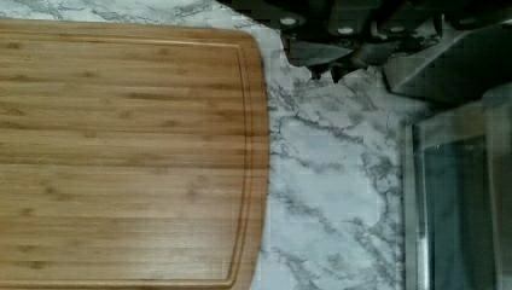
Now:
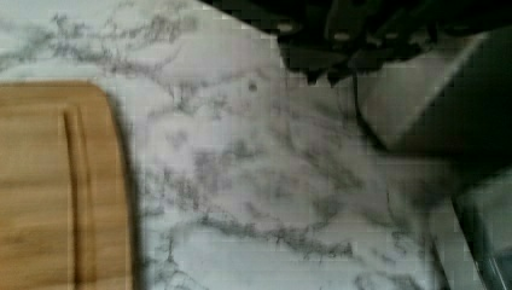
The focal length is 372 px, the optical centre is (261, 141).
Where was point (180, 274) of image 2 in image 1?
[283, 139]
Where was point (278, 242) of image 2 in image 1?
[329, 132]
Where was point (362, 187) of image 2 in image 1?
[376, 111]
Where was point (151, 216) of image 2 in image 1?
[272, 111]
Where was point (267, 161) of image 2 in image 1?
[330, 91]
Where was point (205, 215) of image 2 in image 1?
[296, 114]
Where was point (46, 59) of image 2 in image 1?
[216, 9]
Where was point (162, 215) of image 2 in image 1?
[276, 111]
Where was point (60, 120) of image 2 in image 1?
[235, 54]
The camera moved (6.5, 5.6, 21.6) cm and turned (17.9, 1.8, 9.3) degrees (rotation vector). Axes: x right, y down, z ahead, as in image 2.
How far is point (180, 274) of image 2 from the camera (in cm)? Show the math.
Same point in image 1: (283, 139)
Lens distortion: small
Without the rotation = (283, 139) rotated by (-17.9, -1.8, -9.3) degrees = (281, 256)
Parallax in x = 281 − 180 = 101 px
Pixels from centre = 281 − 261 = 20 px
Depth = (focal length × move right − pixels from centre × move ahead) / parallax = (372 × 6.5 − 20 × 21.6) / 101 = (2418 − 432) / 101 = 1986 / 101 = 19.7 cm
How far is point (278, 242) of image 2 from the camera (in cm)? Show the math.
Same point in image 1: (329, 132)
Lens distortion: small
Without the rotation = (329, 132) rotated by (-17.9, -1.8, -9.3) degrees = (327, 240)
Parallax in x = 327 − 278 = 49 px
Pixels from centre = 327 − 261 = 66 px
Depth = (focal length × move right − pixels from centre × move ahead) / parallax = (372 × 6.5 − 66 × 21.6) / 49 = (2418 − 1425.6) / 49 = 992.4 / 49 = 20.3 cm
